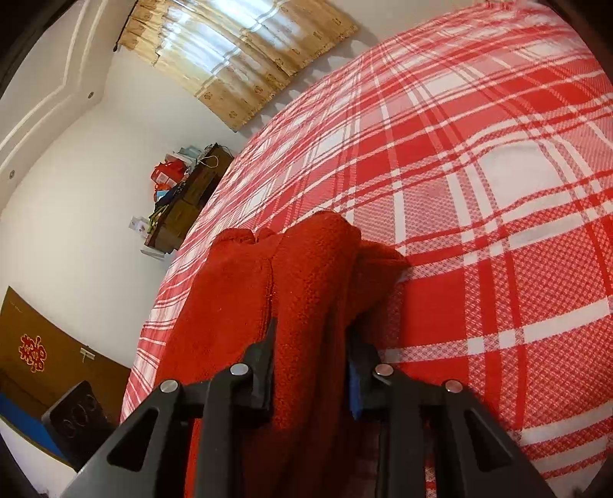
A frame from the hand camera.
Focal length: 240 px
**what is distance of the spot at pixel [422, 171] to the camera
Report lengths in cm. Format: JSON**
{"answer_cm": 13.0}

**what is distance of the spot at pixel [499, 259] to the camera
Report lengths in cm. Format: JSON**
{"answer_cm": 7.5}

**what is distance of the spot at pixel [474, 175] to the camera
Report lengths in cm. Format: JSON**
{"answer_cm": 9.9}

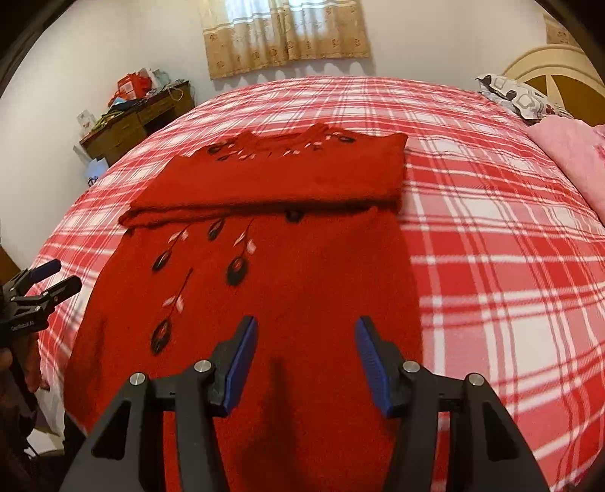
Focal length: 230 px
**what is distance of the spot at pixel [340, 323] to the camera
Report lengths in cm. Format: JSON**
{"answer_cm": 13.6}

**what is distance of the spot at pixel [344, 232] to the camera
Report lengths in cm. Format: JSON**
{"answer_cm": 18.3}

**what is distance of the spot at pixel [397, 329] to the camera
Report lengths in cm. Format: JSON**
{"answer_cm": 12.6}

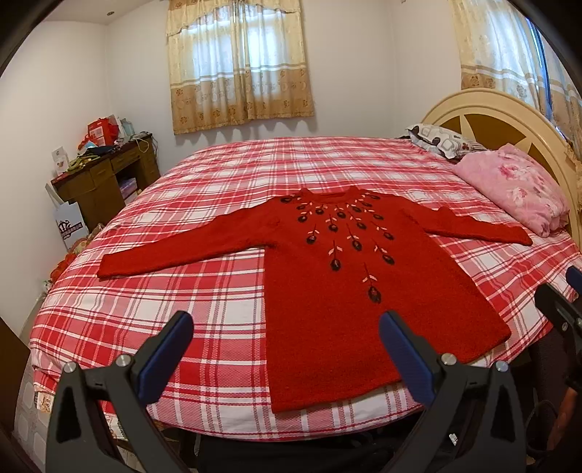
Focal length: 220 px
**what is distance of the spot at pixel [344, 61] to the camera
Report lengths in cm. Format: JSON**
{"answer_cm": 157.8}

**what is distance of the spot at pixel [337, 168] to the camera
Report lengths in cm. Format: JSON**
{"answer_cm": 77.1}

**what is distance of the spot at pixel [288, 65] to the camera
Report lengths in cm. Format: JSON**
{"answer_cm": 160.4}

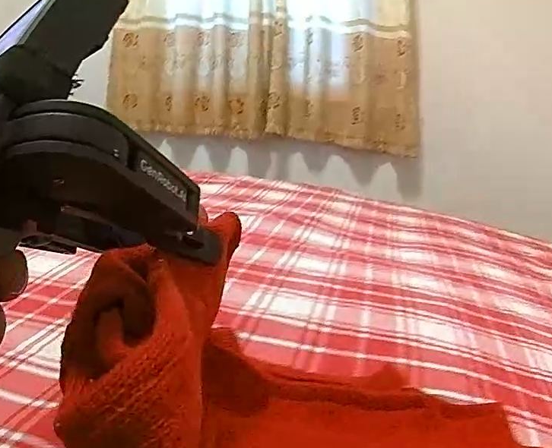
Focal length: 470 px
**what is distance of the spot at pixel [486, 156] to the camera
Report lengths in cm. Format: JSON**
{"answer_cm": 194.3}

**what is distance of the spot at pixel [521, 400] to the camera
Report lengths in cm. Format: JSON**
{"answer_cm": 35.6}

**what is distance of the spot at pixel [344, 336] to the camera
Report lengths in cm. Format: JSON**
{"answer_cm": 43.2}

